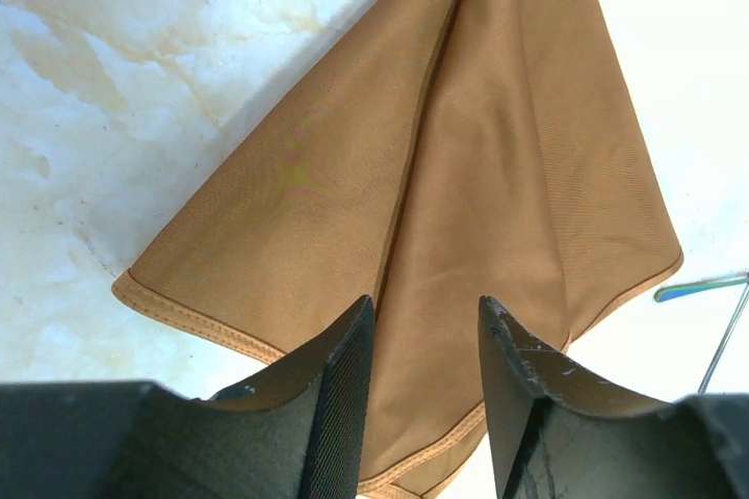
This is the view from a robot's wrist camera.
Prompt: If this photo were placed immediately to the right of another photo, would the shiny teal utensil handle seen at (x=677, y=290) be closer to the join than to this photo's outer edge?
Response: no

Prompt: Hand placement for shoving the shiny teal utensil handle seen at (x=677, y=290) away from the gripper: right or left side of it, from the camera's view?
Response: left

